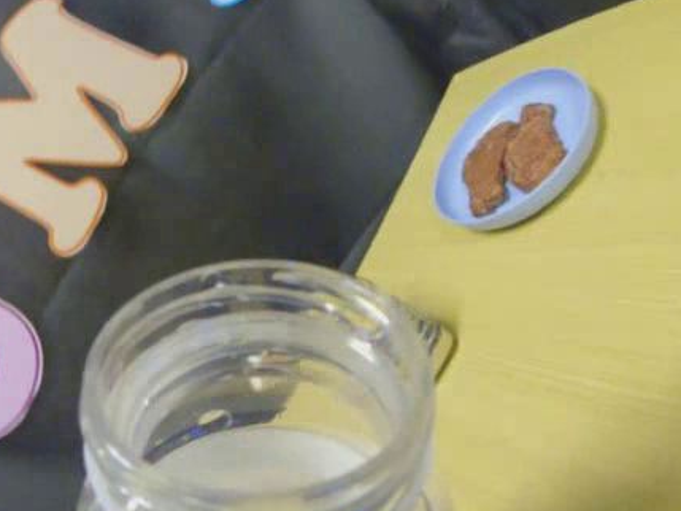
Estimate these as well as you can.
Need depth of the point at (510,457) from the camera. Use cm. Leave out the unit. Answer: 30.9
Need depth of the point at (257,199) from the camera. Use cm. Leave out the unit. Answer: 75.4
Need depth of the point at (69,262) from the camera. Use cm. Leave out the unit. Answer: 64.6
